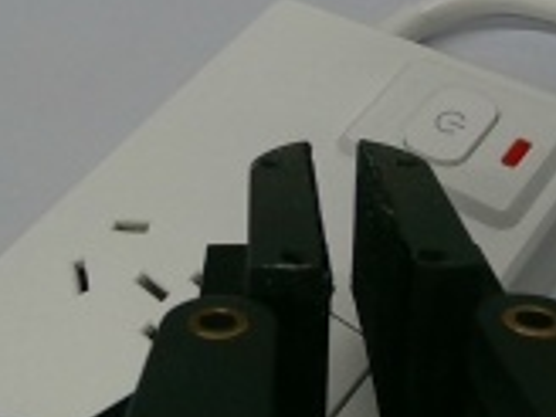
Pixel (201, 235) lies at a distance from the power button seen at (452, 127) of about 2.0 in.
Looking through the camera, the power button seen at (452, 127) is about 5.4 in away.
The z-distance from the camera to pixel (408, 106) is 5.7 in.
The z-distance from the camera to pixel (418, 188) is 3.6 in.
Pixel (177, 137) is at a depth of 6.2 in.
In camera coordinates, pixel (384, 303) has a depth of 3.4 in.
